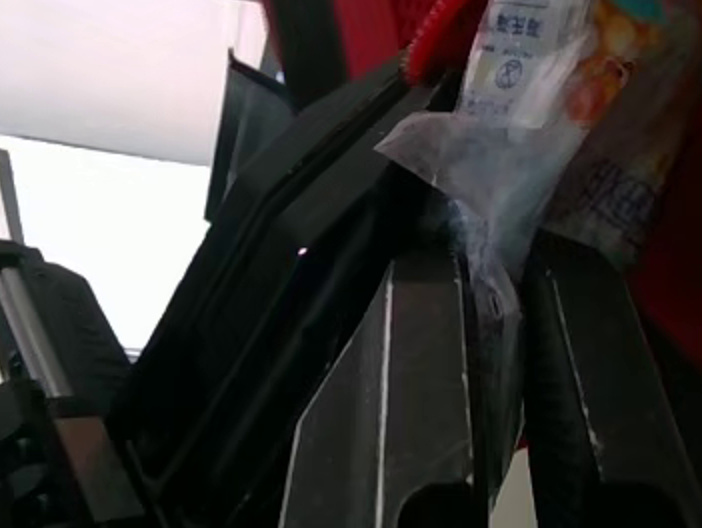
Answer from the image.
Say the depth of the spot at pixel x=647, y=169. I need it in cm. 9.0
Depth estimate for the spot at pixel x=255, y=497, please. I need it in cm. 10.4
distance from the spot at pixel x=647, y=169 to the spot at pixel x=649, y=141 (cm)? 0.3
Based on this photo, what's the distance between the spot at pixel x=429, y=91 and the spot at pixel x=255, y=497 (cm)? 5.7
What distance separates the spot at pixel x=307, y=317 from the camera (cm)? 9.6
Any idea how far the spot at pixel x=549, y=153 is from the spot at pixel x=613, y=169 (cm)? 1.6
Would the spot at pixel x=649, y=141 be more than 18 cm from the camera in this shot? No.
